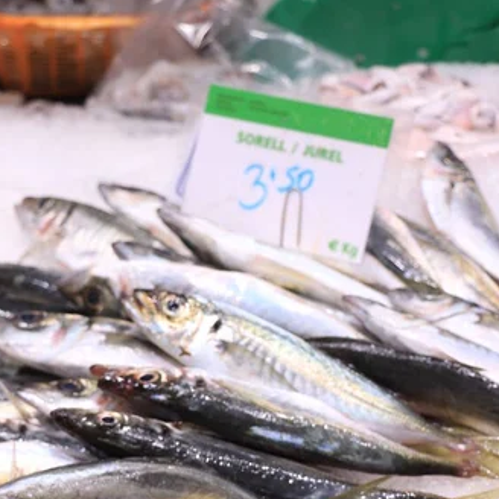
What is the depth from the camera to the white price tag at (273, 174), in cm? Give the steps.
Opposite edges: (192, 149), (378, 191)
Actual span across the view ≈ 11.9 cm
Span in the image = sqrt((378 - 192)^2 + (191 - 149)^2) = 191 px
Focal length ≈ 1550 px
Distance = focal length * actual span / span in the image = 1550 * 11.9 / 191 = 96.6 cm
